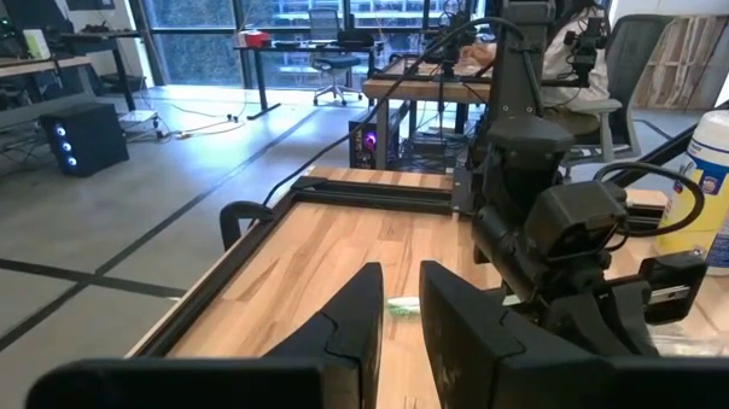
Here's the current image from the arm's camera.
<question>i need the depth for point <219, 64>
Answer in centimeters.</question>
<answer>518.9 centimeters.</answer>
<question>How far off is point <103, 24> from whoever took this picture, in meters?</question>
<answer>The depth is 4.040 meters.</answer>
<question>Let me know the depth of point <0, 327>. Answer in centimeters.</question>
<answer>I'd say 168.9 centimeters.</answer>
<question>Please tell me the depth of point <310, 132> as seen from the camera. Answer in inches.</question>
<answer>Approximately 165.3 inches.</answer>
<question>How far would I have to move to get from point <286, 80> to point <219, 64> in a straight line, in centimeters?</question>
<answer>Around 92.9 centimeters, point to point.</answer>
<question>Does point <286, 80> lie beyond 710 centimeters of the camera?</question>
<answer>No.</answer>
